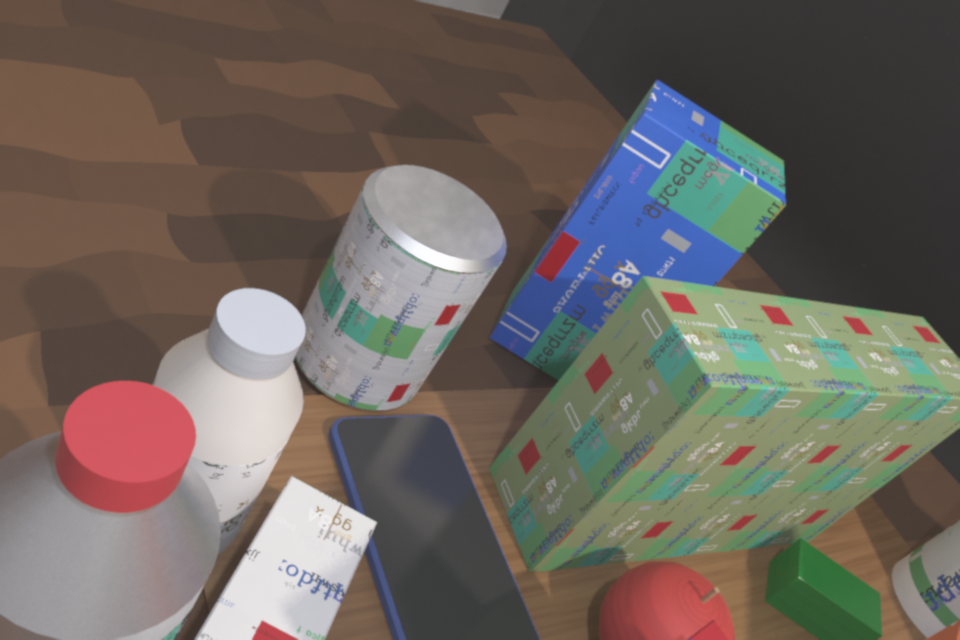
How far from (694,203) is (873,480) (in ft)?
0.638

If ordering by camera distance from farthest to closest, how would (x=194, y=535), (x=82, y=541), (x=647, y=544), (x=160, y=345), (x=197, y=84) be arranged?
(x=197, y=84) → (x=647, y=544) → (x=160, y=345) → (x=194, y=535) → (x=82, y=541)

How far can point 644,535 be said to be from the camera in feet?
1.384

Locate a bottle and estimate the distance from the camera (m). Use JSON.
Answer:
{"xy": [106, 522], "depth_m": 0.200}

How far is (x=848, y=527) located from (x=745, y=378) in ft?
0.952

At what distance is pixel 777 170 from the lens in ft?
1.499

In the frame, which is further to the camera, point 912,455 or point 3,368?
point 912,455

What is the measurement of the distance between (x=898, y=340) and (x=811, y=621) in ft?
0.541

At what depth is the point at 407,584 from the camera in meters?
0.363

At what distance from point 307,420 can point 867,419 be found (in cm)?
27.3

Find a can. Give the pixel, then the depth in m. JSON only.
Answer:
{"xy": [397, 286], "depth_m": 0.374}

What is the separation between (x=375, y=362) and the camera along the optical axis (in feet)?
1.325

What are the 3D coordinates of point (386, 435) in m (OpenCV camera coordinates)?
(-0.047, 0.058, 0.417)

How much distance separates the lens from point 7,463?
0.219m

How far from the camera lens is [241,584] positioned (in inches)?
11.24

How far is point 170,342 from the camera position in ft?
1.341

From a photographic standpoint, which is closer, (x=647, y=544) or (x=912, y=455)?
(x=647, y=544)

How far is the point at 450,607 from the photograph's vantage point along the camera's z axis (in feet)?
1.196

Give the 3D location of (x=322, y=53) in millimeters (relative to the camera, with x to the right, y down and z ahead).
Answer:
(-131, -221, 691)
